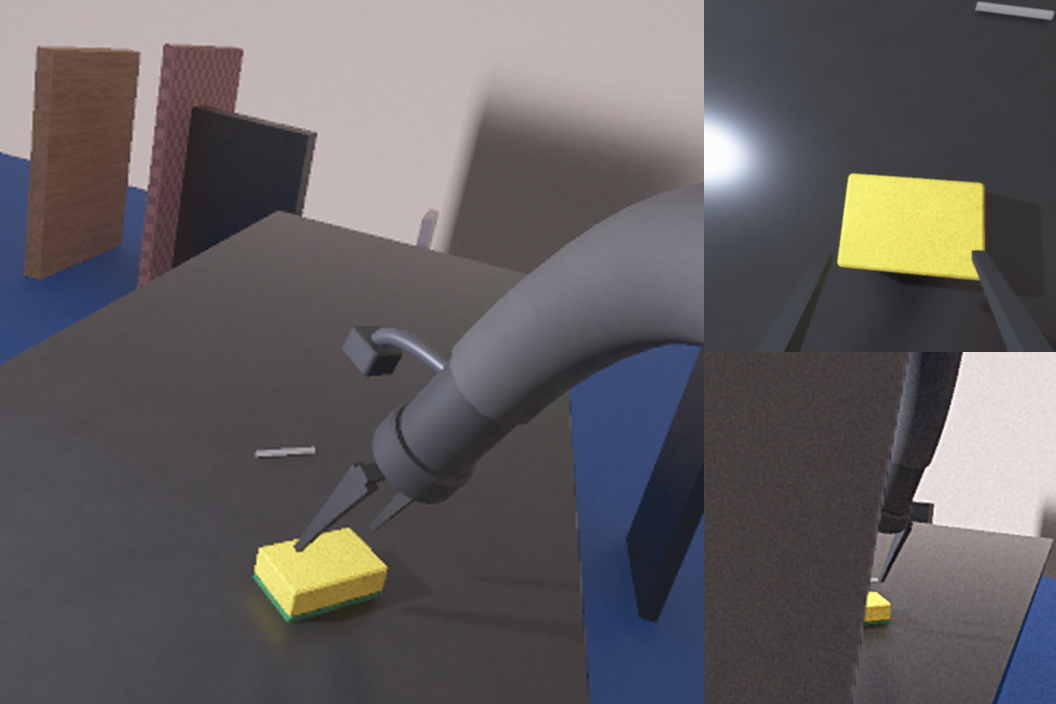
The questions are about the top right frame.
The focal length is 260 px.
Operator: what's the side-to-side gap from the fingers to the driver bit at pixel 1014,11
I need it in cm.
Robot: Right by 11.1 cm
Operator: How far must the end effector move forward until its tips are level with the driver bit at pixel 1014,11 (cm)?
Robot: 14.9 cm
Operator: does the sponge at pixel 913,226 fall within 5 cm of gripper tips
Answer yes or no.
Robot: Yes
